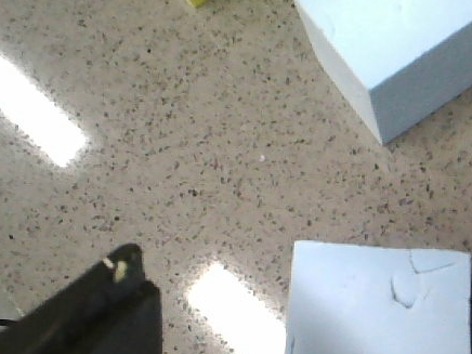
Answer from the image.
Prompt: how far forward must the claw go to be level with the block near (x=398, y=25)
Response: 11.5 centimetres

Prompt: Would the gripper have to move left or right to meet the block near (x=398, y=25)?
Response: right

